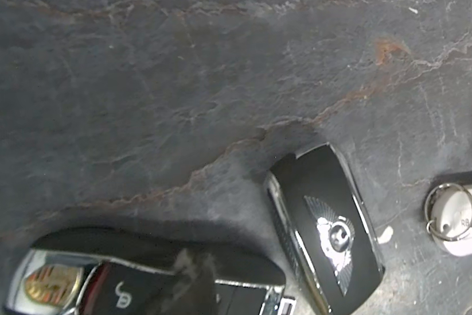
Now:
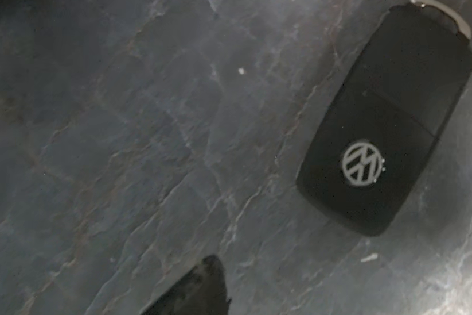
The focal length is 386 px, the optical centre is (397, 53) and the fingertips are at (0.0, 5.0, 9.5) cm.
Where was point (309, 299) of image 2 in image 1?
[374, 3]
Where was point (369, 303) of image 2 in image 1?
[401, 32]
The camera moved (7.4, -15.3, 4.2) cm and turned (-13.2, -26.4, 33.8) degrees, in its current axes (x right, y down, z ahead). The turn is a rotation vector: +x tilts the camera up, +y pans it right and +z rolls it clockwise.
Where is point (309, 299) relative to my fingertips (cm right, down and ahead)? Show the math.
Match in image 1: (374, 3)
Lens distortion: small
Corrected for the turn = (374, 3) rotated by (13.2, 26.4, -33.8) degrees = (497, -126)
Disparity in y = -126 - 299 = -425 px
Pixels from centre = -126 - 53 = -179 px
Depth = (focal length * move down - pixels from centre * move ahead) / disparity = (386 * (-15.3) - (-179) * 4.2) / (-425) = (-5905.8 - (-751.8)) / (-425) = -5154 / (-425) = 12.1 cm
Right of the camera: about -2.7 cm
Down from the camera: about 7.2 cm
From the fingertips = (right, down, depth) - fingertips = (-2.7, 7.2, 12.1) - (0.0, 5.0, 9.5) = (-2.7, 2.2, 2.6) cm
Between the fingers? no
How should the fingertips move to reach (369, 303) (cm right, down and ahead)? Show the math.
Match in image 1: (401, 32)
Lens distortion: small
Corrected for the turn = (401, 32) rotated by (13.2, 26.4, -33.8) degrees = (543, -119)
Disparity in y = -119 - 303 = -422 px
Pixels from centre = -119 - 53 = -172 px
Depth = (focal length * move down - pixels from centre * move ahead) / disparity = (386 * (-15.3) - (-172) * 4.2) / (-422) = (-5905.8 - (-722.4)) / (-422) = -5183.4 / (-422) = 12.3 cm
Right of the camera: about -0.9 cm
Down from the camera: about 7.5 cm
From the fingertips = (right, down, depth) - fingertips = (-0.9, 7.5, 12.3) - (0.0, 5.0, 9.5) = (-0.9, 2.5, 2.8) cm
Between the fingers? no
